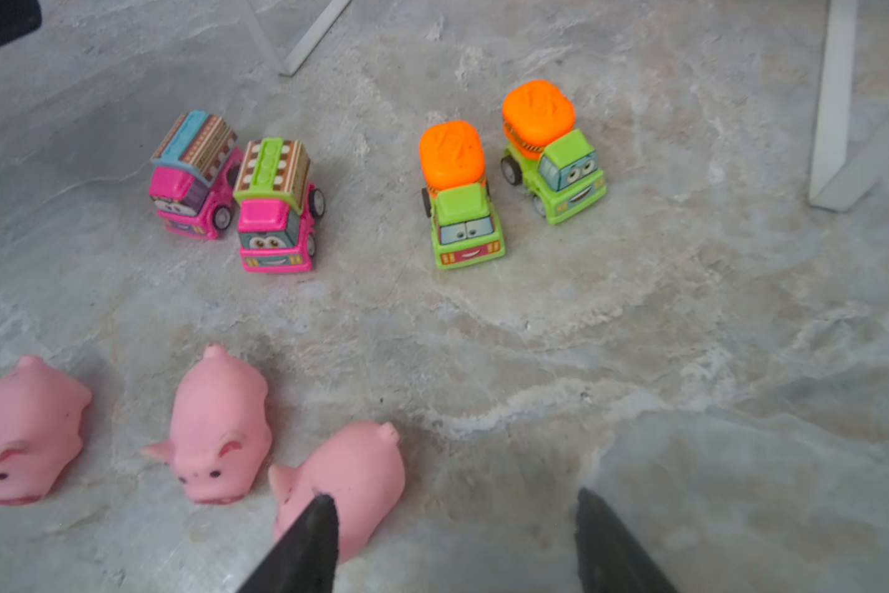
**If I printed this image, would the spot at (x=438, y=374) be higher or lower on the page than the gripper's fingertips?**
higher

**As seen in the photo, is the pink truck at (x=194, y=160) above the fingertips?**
yes

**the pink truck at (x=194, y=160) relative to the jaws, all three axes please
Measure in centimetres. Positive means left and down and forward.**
[11.5, -4.6, 13.1]

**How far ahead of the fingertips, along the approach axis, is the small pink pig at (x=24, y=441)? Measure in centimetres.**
5.0

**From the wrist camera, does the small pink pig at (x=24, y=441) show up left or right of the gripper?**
left

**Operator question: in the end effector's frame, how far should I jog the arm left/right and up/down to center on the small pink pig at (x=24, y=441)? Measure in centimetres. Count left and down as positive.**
[15.4, 3.1]

